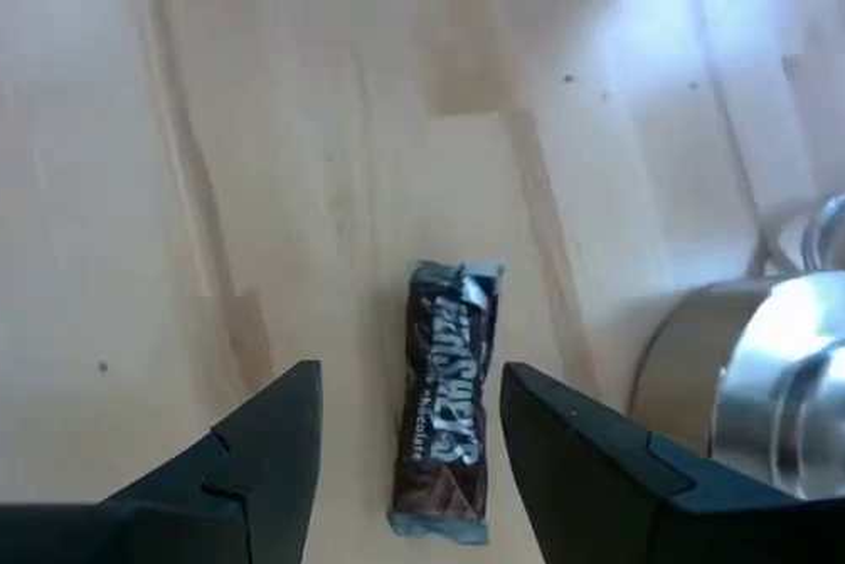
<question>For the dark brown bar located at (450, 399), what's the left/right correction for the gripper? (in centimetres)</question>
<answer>Right: 1.2 cm.</answer>
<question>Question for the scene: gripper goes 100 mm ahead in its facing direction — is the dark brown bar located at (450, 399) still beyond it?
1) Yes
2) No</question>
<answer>2</answer>
